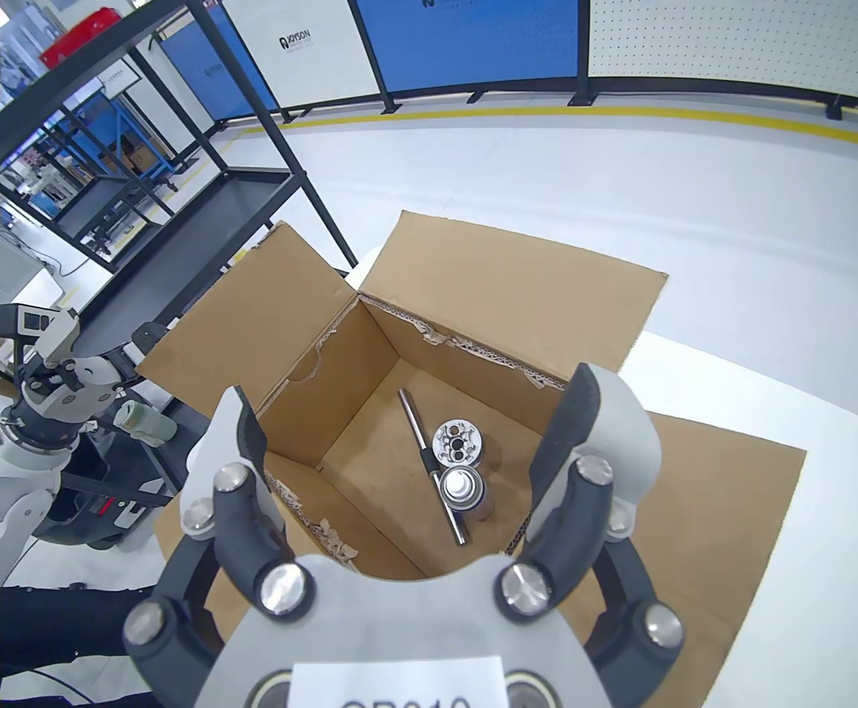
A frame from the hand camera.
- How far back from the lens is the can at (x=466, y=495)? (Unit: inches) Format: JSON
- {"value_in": 12.8}
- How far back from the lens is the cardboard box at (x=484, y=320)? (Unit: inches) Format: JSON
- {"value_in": 12.7}
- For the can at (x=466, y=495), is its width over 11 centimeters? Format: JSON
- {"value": false}
